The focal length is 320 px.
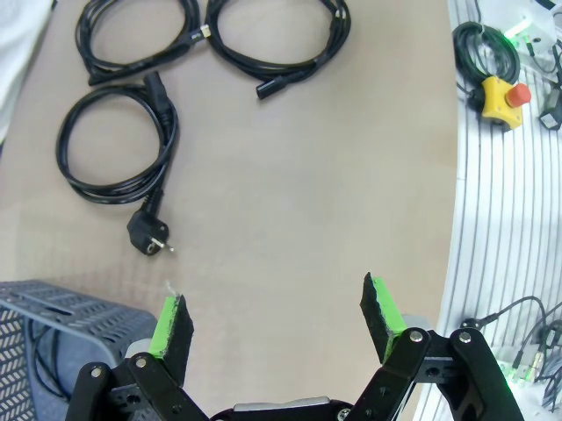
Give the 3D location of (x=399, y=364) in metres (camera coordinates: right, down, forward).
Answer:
(0.034, 0.044, 0.082)

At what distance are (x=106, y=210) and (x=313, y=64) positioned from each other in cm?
28.1

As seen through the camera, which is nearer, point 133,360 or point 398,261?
point 133,360

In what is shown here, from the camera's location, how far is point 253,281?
1.051ft

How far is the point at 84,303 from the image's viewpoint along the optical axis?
11.01 inches

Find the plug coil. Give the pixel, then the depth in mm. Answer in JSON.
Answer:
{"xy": [145, 235], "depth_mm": 291}

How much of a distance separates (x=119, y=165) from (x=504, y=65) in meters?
0.69

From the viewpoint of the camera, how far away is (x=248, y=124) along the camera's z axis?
12.95 inches

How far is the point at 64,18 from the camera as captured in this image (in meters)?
0.33

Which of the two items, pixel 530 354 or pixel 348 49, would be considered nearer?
pixel 348 49

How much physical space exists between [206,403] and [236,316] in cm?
11.6

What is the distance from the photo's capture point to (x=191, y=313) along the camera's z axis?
12.45 inches

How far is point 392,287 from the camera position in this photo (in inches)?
12.77

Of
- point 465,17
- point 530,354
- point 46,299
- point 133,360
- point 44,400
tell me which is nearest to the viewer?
point 133,360

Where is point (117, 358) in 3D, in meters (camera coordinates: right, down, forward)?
(-0.122, 0.106, 0.197)

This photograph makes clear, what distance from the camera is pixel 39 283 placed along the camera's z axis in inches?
11.74

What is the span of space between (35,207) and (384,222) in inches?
16.50

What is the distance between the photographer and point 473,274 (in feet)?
1.56
